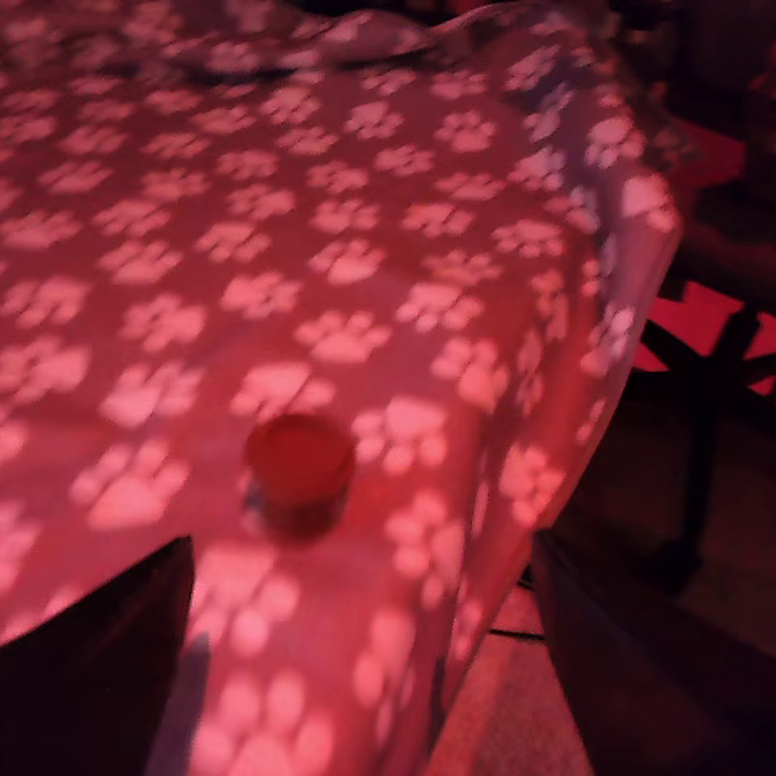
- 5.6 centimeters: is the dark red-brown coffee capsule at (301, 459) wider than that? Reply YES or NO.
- NO
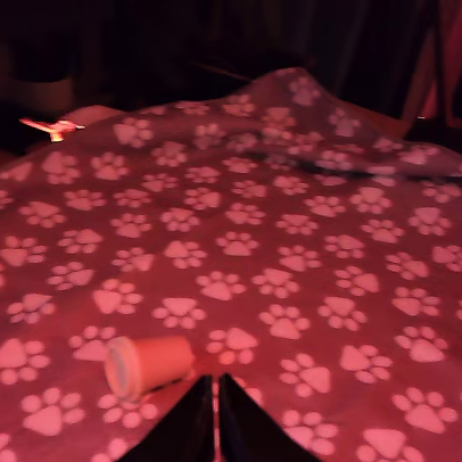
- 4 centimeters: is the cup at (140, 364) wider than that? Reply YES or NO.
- NO
